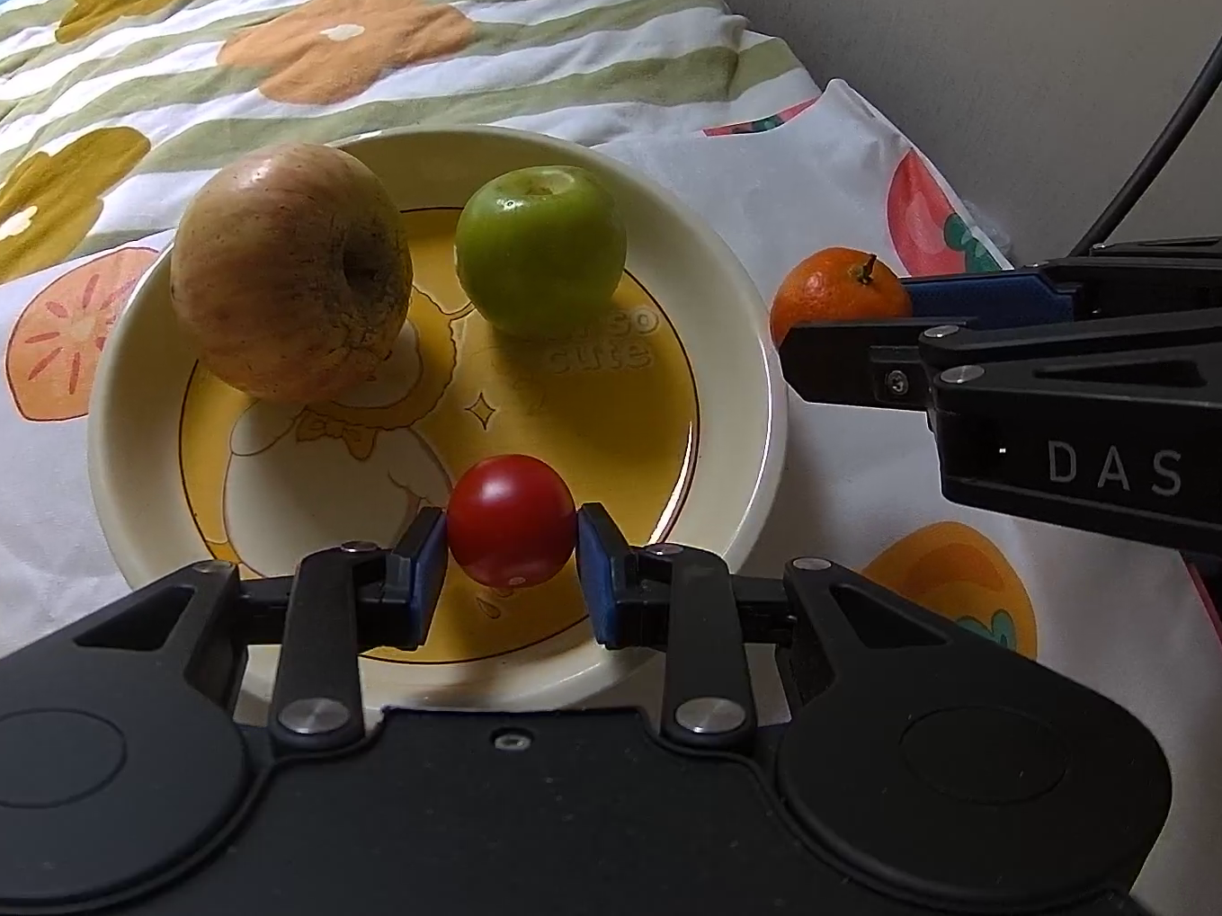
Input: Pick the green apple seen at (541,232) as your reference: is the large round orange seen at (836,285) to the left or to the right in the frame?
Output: right
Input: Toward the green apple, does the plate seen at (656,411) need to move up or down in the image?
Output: up
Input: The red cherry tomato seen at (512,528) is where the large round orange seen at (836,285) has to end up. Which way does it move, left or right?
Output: left
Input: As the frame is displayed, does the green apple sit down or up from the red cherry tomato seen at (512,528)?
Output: up
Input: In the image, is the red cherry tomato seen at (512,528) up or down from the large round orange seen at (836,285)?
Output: down
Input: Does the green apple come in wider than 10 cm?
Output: no
